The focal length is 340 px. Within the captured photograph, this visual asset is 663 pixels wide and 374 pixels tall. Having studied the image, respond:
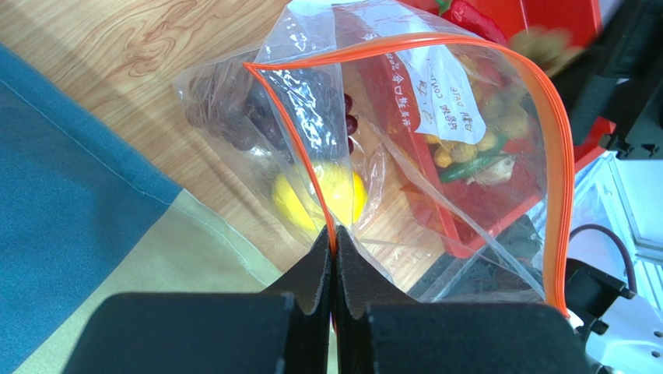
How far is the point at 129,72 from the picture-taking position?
0.880 ft

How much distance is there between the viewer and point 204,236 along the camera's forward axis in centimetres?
23.4

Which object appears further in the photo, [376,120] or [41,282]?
[376,120]

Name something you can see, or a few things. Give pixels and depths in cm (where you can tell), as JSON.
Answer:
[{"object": "wooden table", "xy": [117, 48], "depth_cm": 26.3}, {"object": "white label", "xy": [445, 95]}, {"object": "orange zip strip", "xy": [546, 140]}, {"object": "zip-top bag", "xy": [373, 147], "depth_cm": 35.8}]

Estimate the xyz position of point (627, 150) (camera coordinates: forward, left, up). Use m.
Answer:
(0.217, -0.190, 0.026)

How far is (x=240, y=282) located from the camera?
233mm

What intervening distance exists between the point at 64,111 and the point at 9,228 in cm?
8.8

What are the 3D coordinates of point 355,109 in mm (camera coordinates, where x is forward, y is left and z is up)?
(339, -18, 81)

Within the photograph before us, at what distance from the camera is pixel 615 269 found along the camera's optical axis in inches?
23.65

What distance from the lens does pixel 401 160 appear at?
0.356 metres

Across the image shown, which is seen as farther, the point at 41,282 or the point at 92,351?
the point at 41,282

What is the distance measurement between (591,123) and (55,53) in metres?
0.390

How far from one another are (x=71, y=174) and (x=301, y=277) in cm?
16.4

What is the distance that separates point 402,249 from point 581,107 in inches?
9.30

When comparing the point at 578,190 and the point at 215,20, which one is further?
the point at 578,190

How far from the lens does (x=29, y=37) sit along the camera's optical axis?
0.788 feet

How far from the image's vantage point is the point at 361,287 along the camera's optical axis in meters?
0.083

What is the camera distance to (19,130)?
169 millimetres
